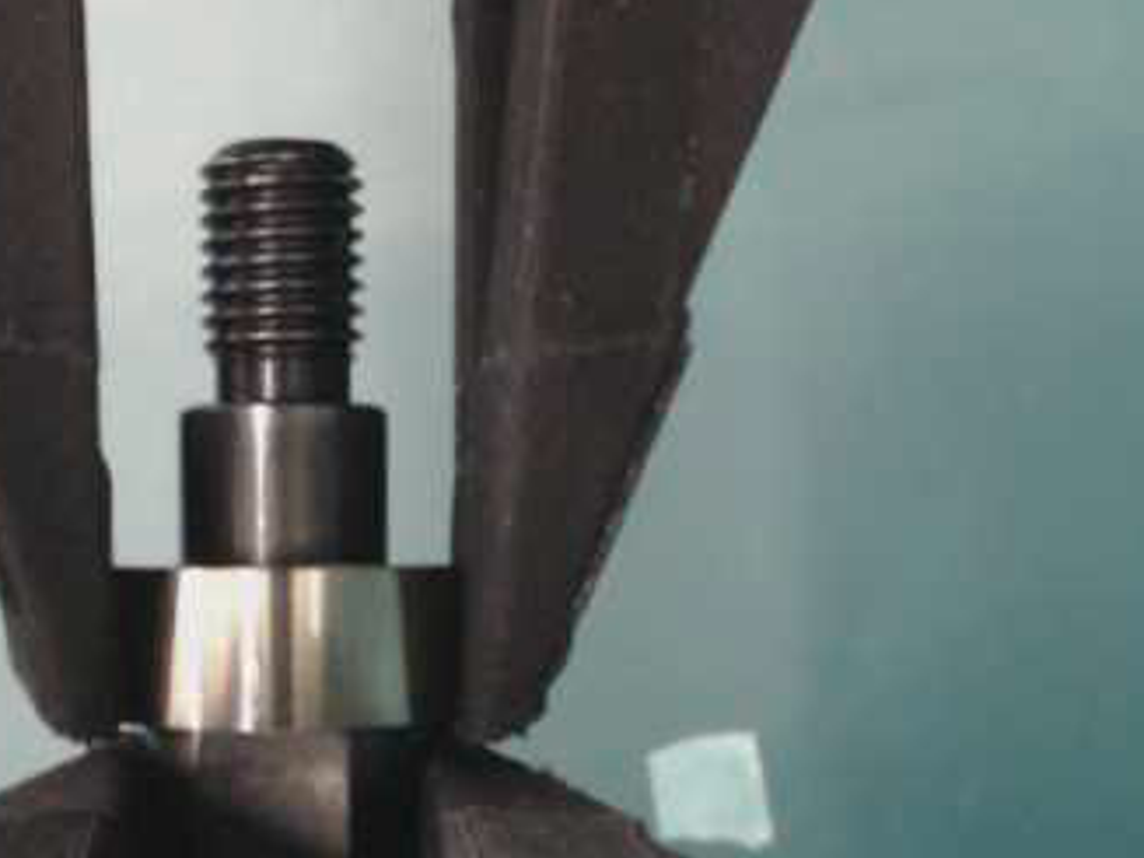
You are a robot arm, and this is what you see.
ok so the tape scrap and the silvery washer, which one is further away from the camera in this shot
Of the tape scrap and the silvery washer, the one with the larger depth is the tape scrap.
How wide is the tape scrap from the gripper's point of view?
A grasp on the tape scrap requires a jaw opening of about 1.2 cm.
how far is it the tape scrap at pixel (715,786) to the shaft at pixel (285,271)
Measured in 3D, the distance from the tape scrap to the shaft is 9.9 cm.
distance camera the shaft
The distance between the camera and the shaft comes out to 15.3 cm.
